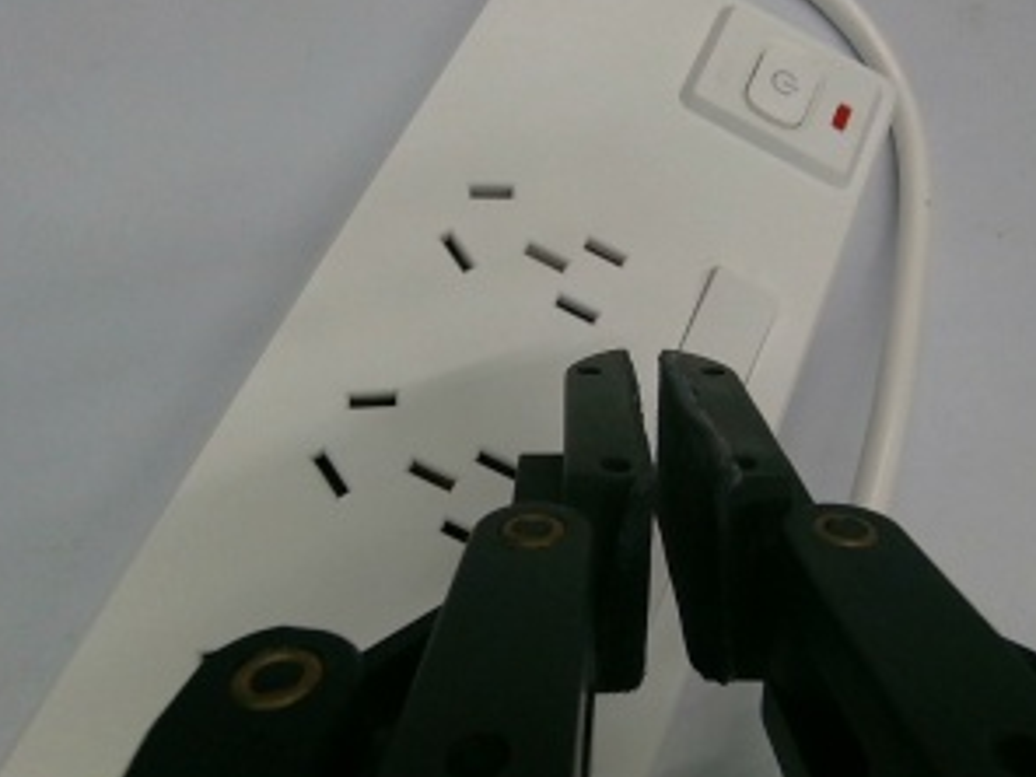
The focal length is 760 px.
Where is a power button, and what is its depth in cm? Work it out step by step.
Pixel: (785, 78)
Edges: (754, 71), (814, 100)
Apparent size = √((814 - 754)² + (100 - 71)²) = 67 px
True size ≈ 1.4 cm
Distance from the camera = focal length × true size / apparent size = 760 × 1.4 / 67 = 15.9 cm
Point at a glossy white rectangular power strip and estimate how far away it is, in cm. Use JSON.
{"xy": [589, 218], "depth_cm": 14.2}
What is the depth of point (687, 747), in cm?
14.5
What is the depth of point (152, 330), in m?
0.145
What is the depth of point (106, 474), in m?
0.137
